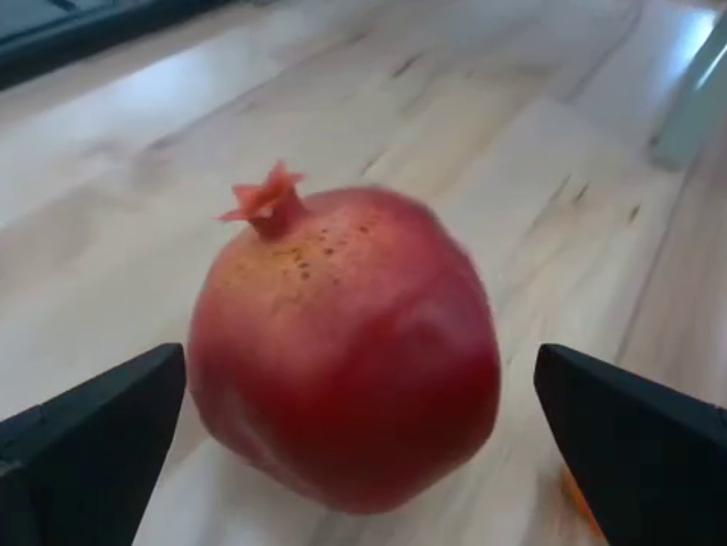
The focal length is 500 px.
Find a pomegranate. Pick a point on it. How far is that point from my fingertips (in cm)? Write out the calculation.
Where the fingertips would meet: pixel (370, 366), depth ~ 11.0 cm
Pomegranate: pixel (343, 360), depth ~ 9.3 cm
Forward = object depth - fingertip depth = 9.3 - 11.0 = -1.7 cm
Right of the fingertips ~ -0.7 cm
Down from the fingertips ~ -0.4 cm
Straight-line distance = sqrt(forward**2 + right**2 + down**2) = sqrt((-1.7)**2 + (-0.7)**2 + (-0.4)**2) = 1.9 cm
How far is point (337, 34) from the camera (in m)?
0.344
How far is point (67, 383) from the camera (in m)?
0.165
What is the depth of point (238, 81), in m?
0.295
